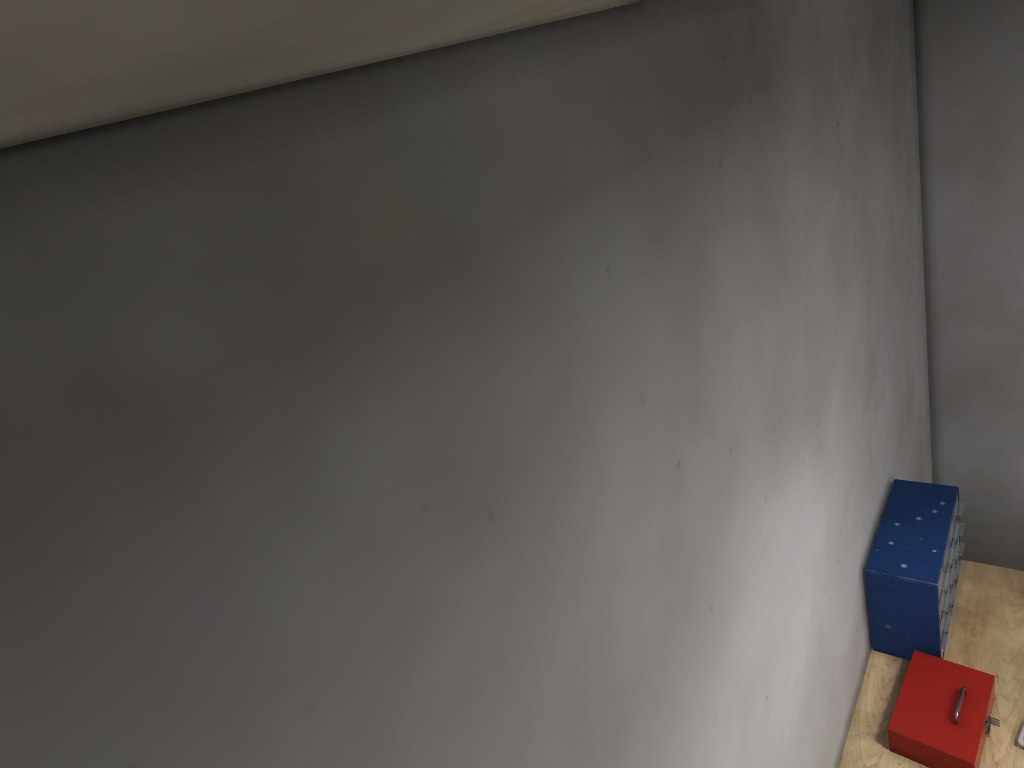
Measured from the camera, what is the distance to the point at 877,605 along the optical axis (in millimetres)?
1670

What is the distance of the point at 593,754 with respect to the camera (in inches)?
27.09

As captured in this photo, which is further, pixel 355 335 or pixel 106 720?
pixel 355 335

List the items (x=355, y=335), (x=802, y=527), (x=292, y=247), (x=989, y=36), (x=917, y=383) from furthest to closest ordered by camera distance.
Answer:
(x=917, y=383)
(x=989, y=36)
(x=802, y=527)
(x=355, y=335)
(x=292, y=247)

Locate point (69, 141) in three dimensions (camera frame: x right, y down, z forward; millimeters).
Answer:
(-214, -118, 305)

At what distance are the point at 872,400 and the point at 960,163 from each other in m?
0.919

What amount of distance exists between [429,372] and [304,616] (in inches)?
7.53

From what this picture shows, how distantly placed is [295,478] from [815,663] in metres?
1.338

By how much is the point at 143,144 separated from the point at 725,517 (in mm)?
860

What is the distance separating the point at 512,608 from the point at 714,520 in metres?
0.445

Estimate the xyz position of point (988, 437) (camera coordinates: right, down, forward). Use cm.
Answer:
(176.1, 19.8, 232.9)

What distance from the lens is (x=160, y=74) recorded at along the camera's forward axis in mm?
247

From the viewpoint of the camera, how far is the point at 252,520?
38.3cm

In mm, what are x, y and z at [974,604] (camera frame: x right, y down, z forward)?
(1310, 625, 1785)

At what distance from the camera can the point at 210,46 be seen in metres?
0.229

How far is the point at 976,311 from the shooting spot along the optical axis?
2.148 meters

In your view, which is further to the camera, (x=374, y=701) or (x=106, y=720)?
(x=374, y=701)

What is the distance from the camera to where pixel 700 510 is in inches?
34.33

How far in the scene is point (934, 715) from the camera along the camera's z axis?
1.479 m

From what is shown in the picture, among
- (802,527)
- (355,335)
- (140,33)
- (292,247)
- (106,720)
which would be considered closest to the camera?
(140,33)

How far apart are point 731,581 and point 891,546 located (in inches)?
38.77

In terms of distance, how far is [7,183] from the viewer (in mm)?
288

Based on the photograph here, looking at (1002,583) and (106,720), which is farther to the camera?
(1002,583)
